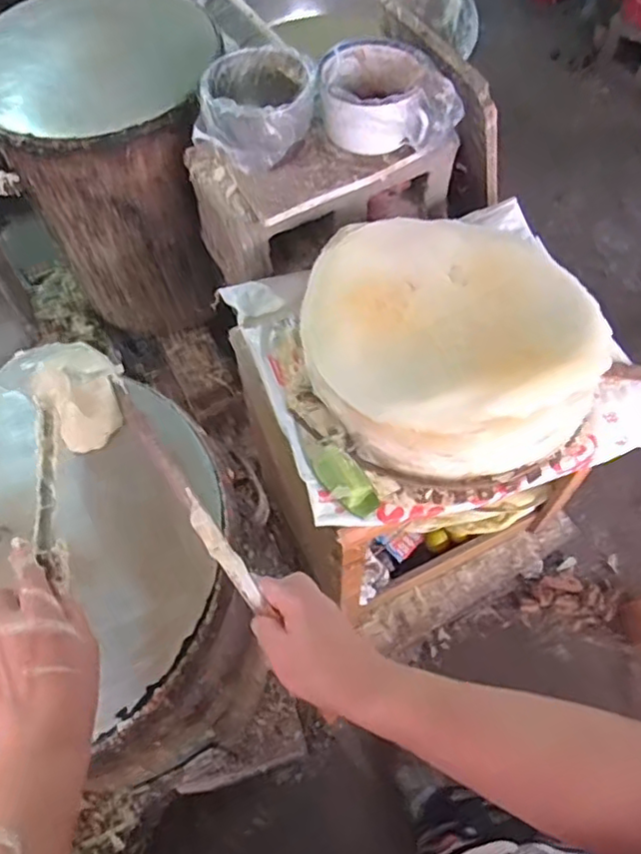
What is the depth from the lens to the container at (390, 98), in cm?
90.8
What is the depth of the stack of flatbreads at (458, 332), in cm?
81.2
